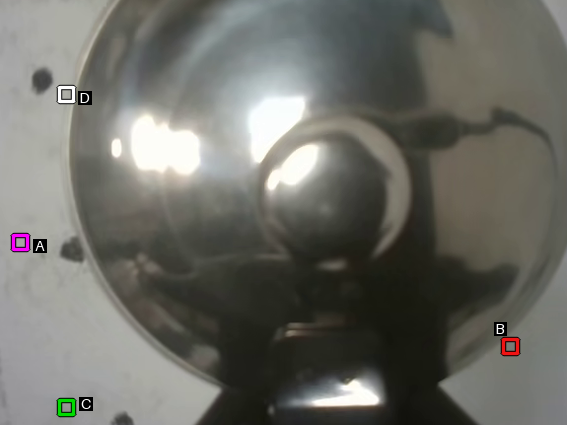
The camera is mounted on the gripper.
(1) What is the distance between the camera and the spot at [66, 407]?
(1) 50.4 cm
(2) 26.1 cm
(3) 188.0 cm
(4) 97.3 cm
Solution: 2
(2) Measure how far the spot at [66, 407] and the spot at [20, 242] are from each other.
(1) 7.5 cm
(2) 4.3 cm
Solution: 1
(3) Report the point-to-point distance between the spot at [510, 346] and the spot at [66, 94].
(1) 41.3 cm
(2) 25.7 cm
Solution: 2
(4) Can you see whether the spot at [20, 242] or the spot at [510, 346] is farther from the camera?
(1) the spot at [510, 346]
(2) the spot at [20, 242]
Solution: 1
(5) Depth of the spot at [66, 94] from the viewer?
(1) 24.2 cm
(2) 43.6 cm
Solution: 1
